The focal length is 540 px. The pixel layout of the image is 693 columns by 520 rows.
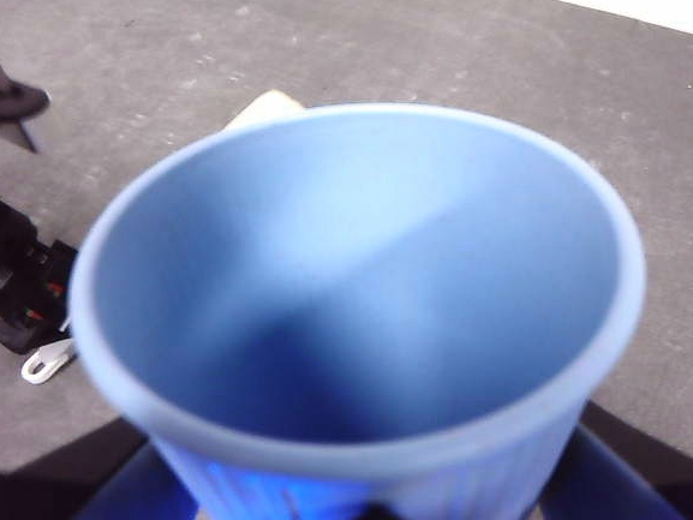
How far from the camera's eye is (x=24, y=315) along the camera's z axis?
0.33m

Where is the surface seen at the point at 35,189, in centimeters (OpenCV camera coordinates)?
(-24.6, -5.6, 44.4)

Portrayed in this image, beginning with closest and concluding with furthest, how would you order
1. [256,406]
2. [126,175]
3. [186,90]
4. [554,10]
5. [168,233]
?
[168,233]
[256,406]
[126,175]
[186,90]
[554,10]

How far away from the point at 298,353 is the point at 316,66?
480mm

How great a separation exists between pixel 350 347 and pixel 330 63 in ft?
1.59

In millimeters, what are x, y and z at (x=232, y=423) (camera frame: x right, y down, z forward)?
(-23, 33, 111)

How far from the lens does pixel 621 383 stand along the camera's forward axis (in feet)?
1.14

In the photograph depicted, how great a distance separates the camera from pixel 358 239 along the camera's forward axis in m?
0.12

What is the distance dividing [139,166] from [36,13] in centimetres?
27.5

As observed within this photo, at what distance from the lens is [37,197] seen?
0.44m

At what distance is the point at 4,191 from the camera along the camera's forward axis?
0.44m

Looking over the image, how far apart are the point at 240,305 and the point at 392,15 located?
0.58 metres

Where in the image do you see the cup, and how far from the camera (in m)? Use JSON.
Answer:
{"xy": [362, 296], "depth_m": 0.123}

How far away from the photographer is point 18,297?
326 mm

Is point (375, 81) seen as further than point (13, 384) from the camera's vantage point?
Yes

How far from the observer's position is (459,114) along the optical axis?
0.325 feet

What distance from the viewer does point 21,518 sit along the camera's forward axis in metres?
0.05

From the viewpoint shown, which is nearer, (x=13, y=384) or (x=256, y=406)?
(x=256, y=406)
